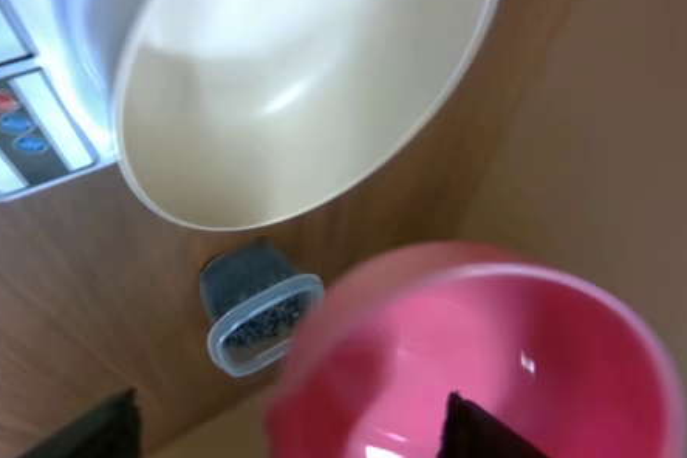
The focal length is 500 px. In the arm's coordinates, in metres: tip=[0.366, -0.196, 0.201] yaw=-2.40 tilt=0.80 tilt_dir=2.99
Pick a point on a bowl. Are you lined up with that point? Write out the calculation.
Bowl: pixel (293, 62)
Going straight down, the gripper lands: above the picture
Gap right in the picture: about 0.104 m
Gap up in the picture: about -0.082 m
Picture right, in the arm's axes = (cos(yaw), sin(yaw)) = (cos(-2.40), sin(-2.40)) = (-0.737, -0.675)
Picture up, in the arm's axes = (-sin(yaw), cos(yaw)) = (0.675, -0.737)
Move = gap right * picture right + gap up * picture up = 0.104 * (-0.737, -0.675) + (-0.082) * (0.675, -0.737) = (-0.132, -0.010) m
Target = tip + move = (0.366, -0.196) + (-0.132, -0.010) = (0.234, -0.206) m
Distance to move = sqrt((-0.132)^2 + (-0.010)^2) = 0.132 m
Lined up (within 0.02 m)? 0.132 >= 0.02, so no
